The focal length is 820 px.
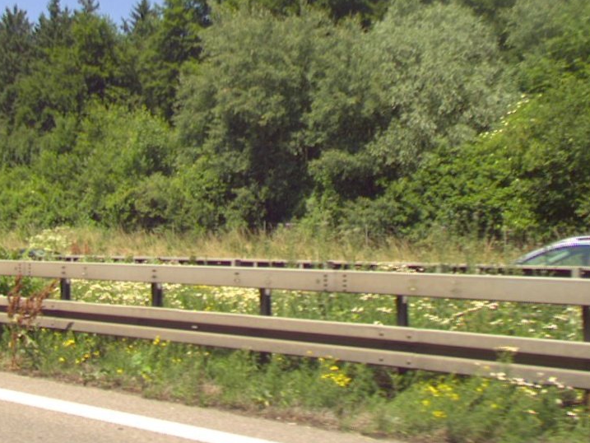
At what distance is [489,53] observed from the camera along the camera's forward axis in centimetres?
4100

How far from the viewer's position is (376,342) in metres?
6.73

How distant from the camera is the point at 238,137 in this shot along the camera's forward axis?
41.7m

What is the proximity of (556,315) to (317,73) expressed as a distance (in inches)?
1310

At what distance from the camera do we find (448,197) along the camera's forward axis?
36124 millimetres

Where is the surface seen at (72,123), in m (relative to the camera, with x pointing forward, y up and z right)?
(59.43, 7.13, -16.50)

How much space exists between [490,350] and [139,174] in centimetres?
4427

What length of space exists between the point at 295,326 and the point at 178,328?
4.15 ft

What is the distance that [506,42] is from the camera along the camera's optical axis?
40.9 meters

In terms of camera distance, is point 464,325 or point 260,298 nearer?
point 464,325

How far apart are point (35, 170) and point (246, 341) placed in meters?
51.4

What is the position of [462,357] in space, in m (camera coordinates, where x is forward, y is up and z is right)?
(6.34, -0.96, 1.16)

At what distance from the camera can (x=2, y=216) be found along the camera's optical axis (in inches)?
1977

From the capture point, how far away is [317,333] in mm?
7004

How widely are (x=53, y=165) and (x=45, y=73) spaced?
2261 cm

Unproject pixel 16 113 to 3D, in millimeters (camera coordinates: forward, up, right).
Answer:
(72309, 9738, -25493)

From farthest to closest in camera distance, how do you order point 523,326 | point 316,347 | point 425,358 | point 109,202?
point 109,202
point 523,326
point 316,347
point 425,358

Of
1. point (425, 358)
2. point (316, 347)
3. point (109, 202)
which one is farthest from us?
point (109, 202)

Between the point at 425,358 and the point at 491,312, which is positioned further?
the point at 491,312

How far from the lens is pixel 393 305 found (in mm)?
8287

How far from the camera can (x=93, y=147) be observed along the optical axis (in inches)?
2198

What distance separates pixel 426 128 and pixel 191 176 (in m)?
12.6

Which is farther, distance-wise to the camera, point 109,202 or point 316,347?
point 109,202
